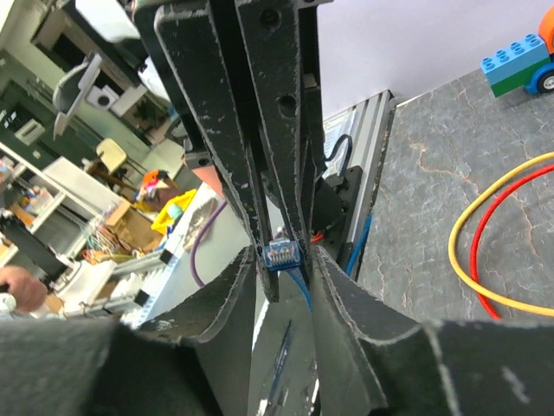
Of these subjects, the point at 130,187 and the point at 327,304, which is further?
the point at 130,187

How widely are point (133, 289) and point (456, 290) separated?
0.716 m

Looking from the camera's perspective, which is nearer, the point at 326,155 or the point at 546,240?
the point at 546,240

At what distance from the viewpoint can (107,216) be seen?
326.9cm

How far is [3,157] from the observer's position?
319.5 cm

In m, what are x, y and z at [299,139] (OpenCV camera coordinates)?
(0.010, -0.030, 0.163)

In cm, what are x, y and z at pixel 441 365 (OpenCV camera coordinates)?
(1.4, 1.4, 3.2)

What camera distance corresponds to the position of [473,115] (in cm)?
49.0

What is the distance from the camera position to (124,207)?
124.18 inches

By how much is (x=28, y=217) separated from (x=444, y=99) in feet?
11.952

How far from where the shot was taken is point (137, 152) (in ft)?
16.397

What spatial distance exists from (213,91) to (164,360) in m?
0.119

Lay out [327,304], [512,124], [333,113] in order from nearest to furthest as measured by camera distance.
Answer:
[327,304]
[512,124]
[333,113]

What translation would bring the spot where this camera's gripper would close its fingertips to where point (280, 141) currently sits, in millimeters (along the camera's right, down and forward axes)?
(-1, -45, 4)

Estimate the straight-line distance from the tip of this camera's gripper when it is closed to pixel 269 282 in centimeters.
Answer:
1.7

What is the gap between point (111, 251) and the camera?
2.973m

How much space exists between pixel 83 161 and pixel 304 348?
15.624 feet

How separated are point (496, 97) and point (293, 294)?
35.5 centimetres

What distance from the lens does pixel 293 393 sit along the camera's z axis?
39.1 centimetres

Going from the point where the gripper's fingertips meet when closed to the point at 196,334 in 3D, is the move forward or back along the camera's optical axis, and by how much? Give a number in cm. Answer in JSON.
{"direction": "back", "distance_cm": 8.5}

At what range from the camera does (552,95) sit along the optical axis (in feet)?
1.378

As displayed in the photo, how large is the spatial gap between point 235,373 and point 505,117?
0.487 meters

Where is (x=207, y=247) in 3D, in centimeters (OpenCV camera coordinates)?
(-14.1, 8.0, 76.4)

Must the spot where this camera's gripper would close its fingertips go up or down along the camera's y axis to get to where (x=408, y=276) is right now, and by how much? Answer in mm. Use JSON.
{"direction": "down", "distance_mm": 55}

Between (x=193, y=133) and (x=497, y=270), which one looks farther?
(x=497, y=270)

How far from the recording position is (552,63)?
411mm

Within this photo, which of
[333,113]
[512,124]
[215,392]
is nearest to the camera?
[215,392]
